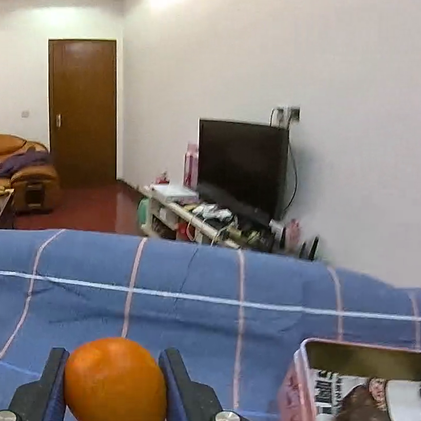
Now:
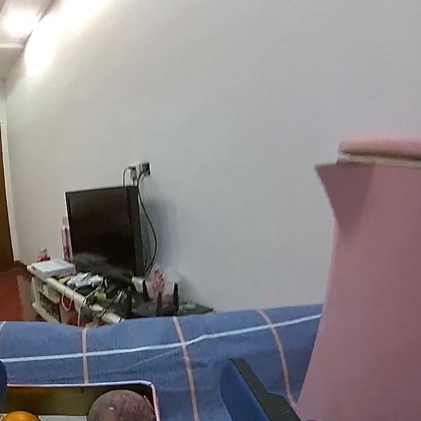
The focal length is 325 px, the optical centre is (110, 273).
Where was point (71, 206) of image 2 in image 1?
[204, 135]
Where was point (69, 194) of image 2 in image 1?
[204, 122]
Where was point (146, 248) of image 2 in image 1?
[286, 193]
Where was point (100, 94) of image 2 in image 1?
[246, 28]
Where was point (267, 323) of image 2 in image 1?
out of view
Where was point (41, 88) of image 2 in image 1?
[169, 13]
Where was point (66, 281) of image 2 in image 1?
[191, 209]
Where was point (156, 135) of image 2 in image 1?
[311, 83]
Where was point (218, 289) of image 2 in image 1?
[352, 253]
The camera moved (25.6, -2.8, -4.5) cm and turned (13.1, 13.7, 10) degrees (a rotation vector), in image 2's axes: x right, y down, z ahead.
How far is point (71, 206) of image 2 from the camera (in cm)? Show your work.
Same point in image 1: (204, 135)
Lens distortion: too large to triangulate
Estimated depth ≈ 212.4 cm
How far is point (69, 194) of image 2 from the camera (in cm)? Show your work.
Same point in image 1: (204, 122)
Lens distortion: too large to triangulate
Estimated depth ≈ 210.3 cm
